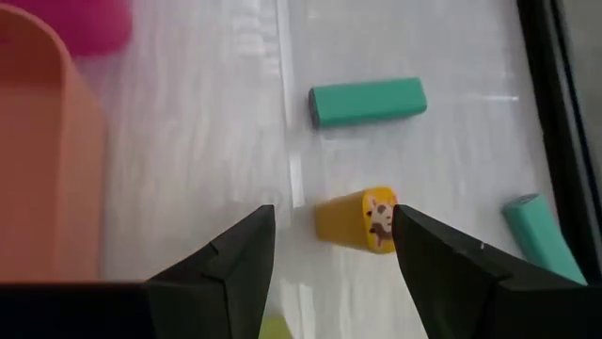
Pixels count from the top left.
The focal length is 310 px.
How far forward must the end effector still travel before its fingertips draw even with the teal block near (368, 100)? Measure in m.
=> 0.103
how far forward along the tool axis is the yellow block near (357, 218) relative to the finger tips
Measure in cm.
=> 1.7
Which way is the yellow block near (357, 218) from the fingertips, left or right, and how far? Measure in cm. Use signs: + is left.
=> -1.3
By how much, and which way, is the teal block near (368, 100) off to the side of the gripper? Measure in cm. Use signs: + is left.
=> -3.2
